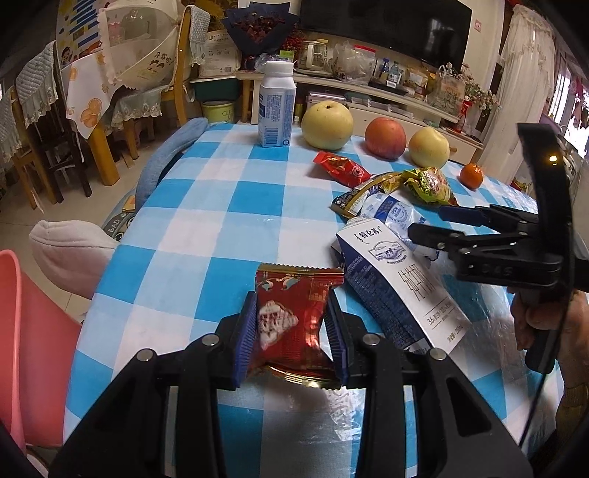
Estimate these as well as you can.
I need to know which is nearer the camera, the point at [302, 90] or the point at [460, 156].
The point at [302, 90].

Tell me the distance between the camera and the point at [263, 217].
Approximately 0.220 m.

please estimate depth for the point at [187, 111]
Approximately 1.114 m.

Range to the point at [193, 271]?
Approximately 0.171 m.

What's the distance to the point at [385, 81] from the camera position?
Approximately 1.065 m.

